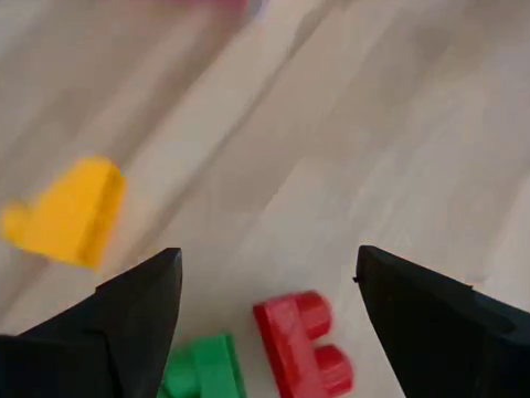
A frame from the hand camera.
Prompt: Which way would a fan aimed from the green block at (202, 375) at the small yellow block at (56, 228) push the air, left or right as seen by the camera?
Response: left

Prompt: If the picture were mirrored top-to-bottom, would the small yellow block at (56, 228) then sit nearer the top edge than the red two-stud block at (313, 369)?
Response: no

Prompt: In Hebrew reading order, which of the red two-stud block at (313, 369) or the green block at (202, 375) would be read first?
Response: the red two-stud block

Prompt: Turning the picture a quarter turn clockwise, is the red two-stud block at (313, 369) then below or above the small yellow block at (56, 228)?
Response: below

